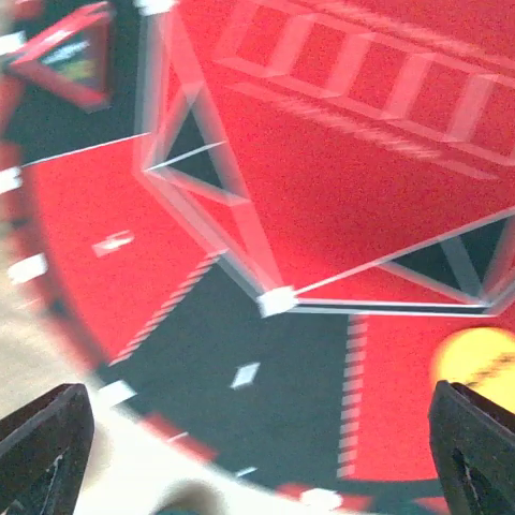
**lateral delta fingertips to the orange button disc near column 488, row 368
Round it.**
Close to 0.12 m to the right.

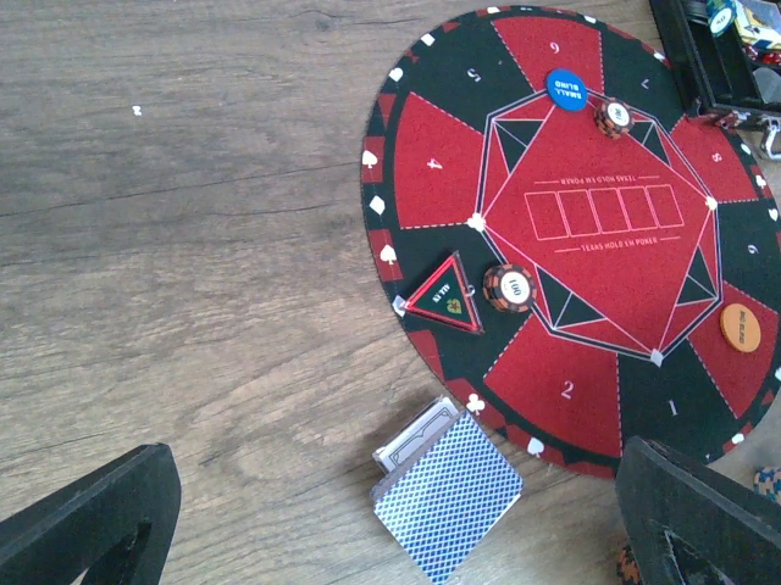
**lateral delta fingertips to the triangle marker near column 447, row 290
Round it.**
Close to 0.04 m to the right.

